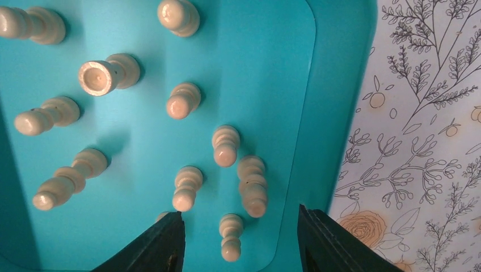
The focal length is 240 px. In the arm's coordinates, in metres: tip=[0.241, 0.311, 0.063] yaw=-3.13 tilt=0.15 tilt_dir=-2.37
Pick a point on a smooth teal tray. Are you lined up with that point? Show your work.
Smooth teal tray: at (273, 58)
Where the gripper would land: (242, 196)
Gap right in the image ≈ 0.021 m
Gap up in the image ≈ 0.061 m
Image right, in the arm's axes = (cos(yaw), sin(yaw)) = (cos(-3.13), sin(-3.13)) = (-1.000, -0.012)
Image up, in the arm's axes = (-sin(yaw), cos(yaw)) = (0.012, -1.000)
Move = gap right * image right + gap up * image up = 0.021 * (-1.000, -0.012) + 0.061 * (0.012, -1.000) = (-0.020, -0.061) m
Goal = tip + move = (0.241, 0.311) + (-0.020, -0.061) = (0.221, 0.250) m
Distance to move = sqrt((-0.020)^2 + (-0.061)^2) = 0.064 m
Lined up (within 0.02 m)? 0.064 >= 0.02, so no
